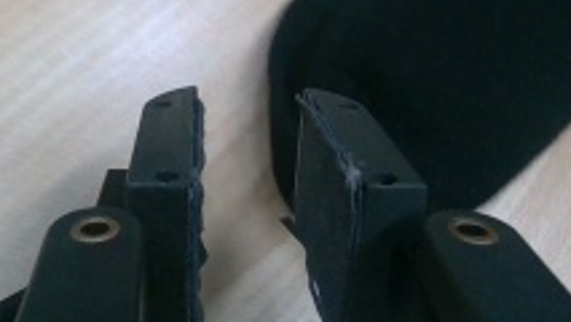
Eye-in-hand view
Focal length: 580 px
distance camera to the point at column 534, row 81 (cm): 17.4
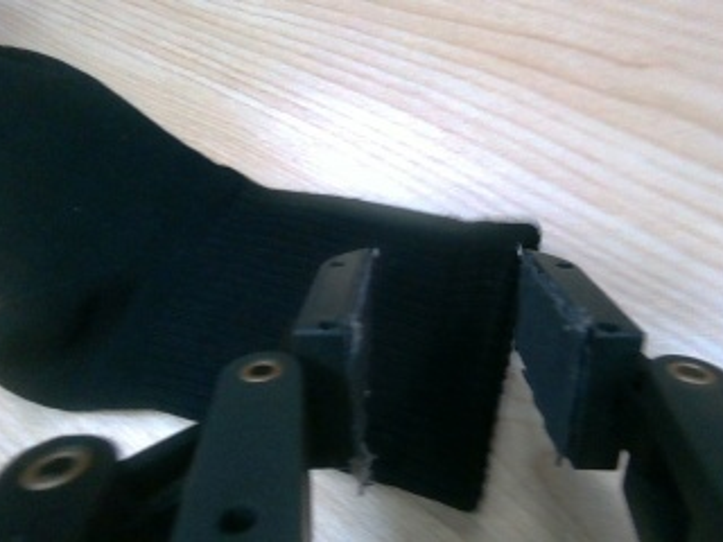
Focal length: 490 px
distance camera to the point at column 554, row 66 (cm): 16.8
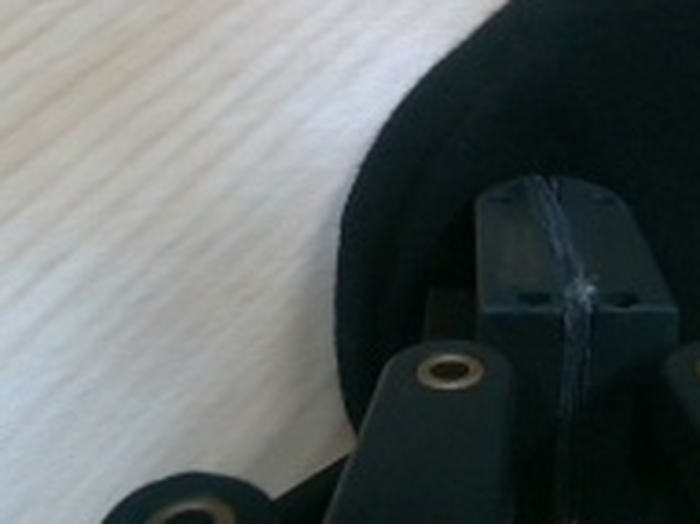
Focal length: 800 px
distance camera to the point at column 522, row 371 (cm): 7.6
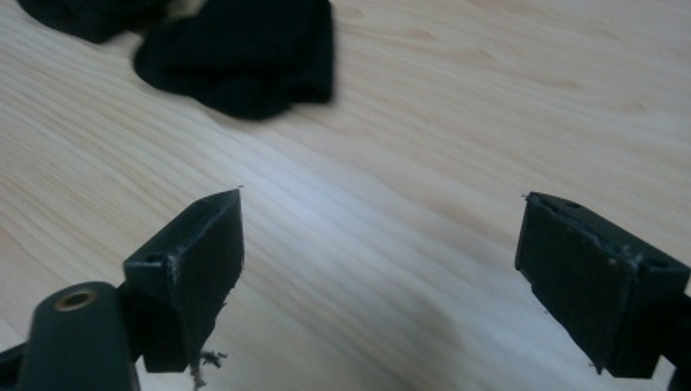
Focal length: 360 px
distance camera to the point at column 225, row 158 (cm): 16.7
